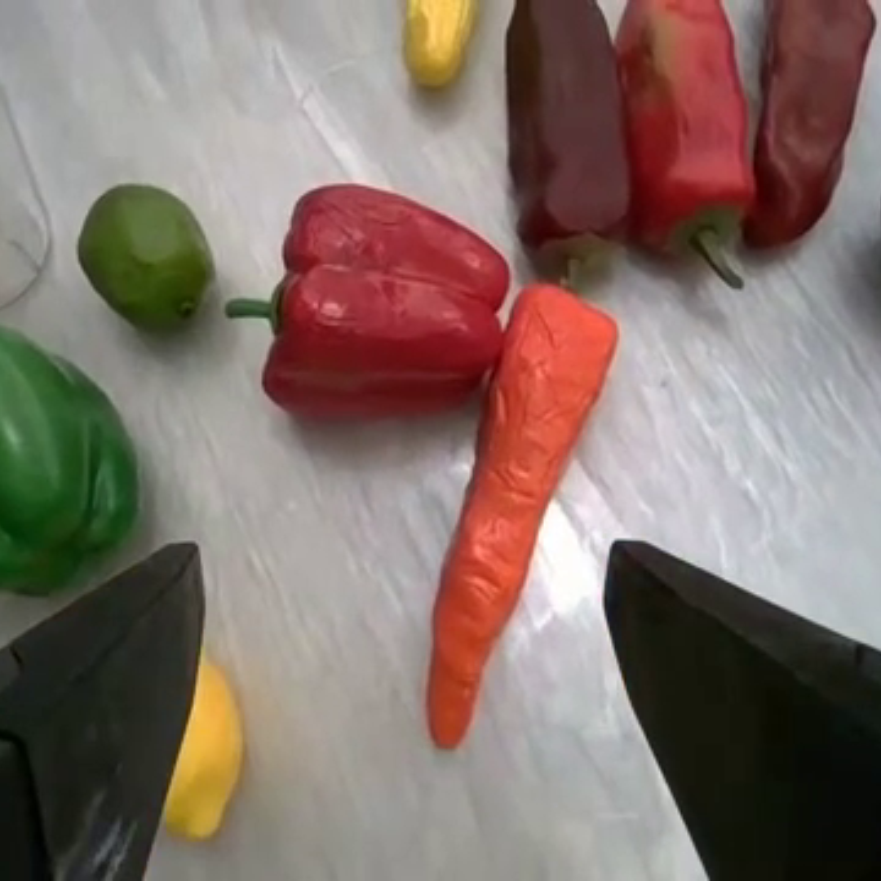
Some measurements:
Question: To reach the orange carrot, which vertical direction in the picture must the red pepper travel?
Options: up | down
Answer: down

Question: Does the hand show up to the left of the orange carrot in the frame?
Options: No | Yes
Answer: Yes

Question: Going by the image alone, is the orange carrot on the right or the left of the red pepper?
Options: right | left
Answer: right

